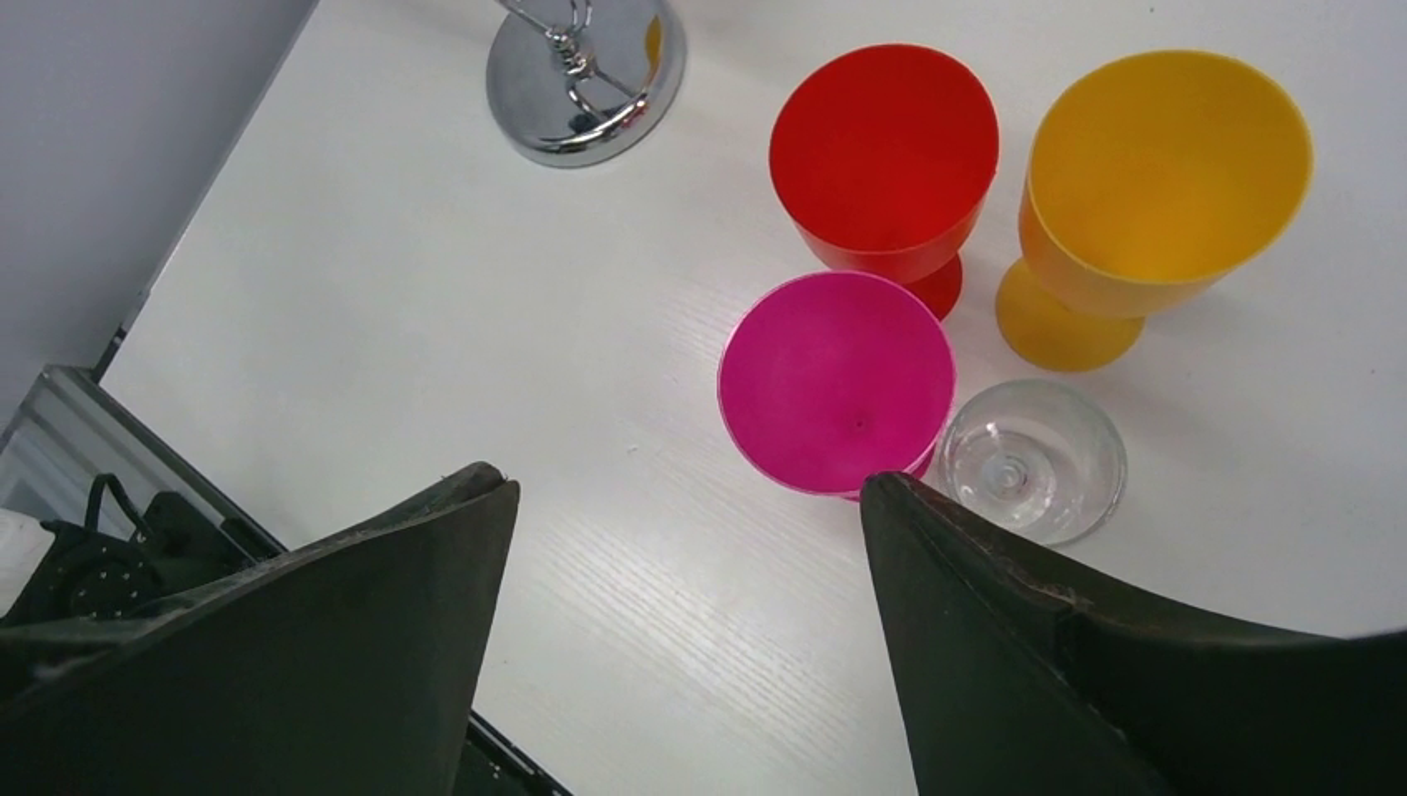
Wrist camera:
For a two-finger grasp, how wide is the red cup at <881, 158>?
A) 8.5 cm B) 4.0 cm C) 5.9 cm
A) 8.5 cm
Does the yellow goblet fit in 10 cm of space side to side?
A) No B) Yes
B) Yes
Need depth of the pink cup at <837, 368> from the camera.
A) 9.0 cm B) 63.0 cm C) 17.2 cm D) 32.9 cm
D) 32.9 cm
